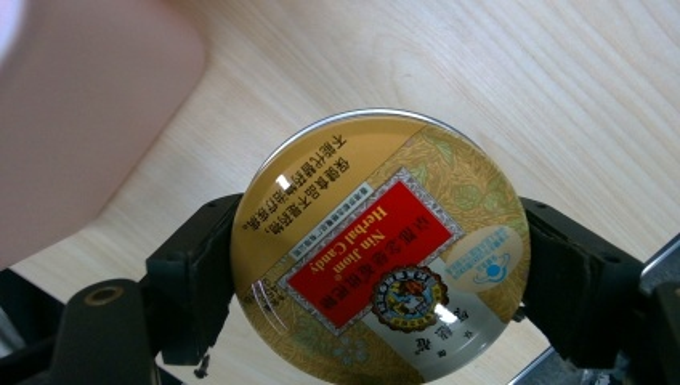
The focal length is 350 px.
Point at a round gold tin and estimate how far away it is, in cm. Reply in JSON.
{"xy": [380, 235], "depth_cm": 6.8}
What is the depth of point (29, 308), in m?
0.229
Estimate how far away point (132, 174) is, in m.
0.210
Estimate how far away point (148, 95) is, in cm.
15.4
